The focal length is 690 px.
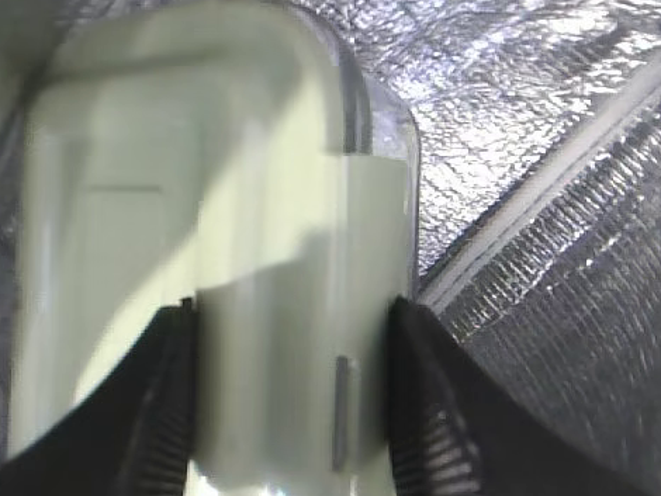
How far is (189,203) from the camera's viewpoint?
114 mm

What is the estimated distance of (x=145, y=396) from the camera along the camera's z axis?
0.085m

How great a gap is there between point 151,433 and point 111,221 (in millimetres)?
56

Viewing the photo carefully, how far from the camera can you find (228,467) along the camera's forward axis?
10.5 centimetres

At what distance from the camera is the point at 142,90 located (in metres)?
0.118

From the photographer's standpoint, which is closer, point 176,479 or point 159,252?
point 176,479

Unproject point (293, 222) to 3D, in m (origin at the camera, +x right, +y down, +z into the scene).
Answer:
(-0.005, -0.004, 0.100)

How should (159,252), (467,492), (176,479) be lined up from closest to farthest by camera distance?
(467,492)
(176,479)
(159,252)

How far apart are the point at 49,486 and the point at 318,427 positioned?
42 mm

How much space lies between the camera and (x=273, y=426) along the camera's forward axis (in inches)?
4.07

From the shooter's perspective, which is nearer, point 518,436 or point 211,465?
point 518,436

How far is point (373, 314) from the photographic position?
105mm

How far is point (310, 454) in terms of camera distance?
0.334 feet

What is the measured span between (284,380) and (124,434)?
0.098 ft

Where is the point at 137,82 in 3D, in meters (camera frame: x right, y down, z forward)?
(-0.034, -0.029, 0.119)

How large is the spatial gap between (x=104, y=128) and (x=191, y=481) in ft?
0.209

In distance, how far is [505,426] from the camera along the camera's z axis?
0.268ft
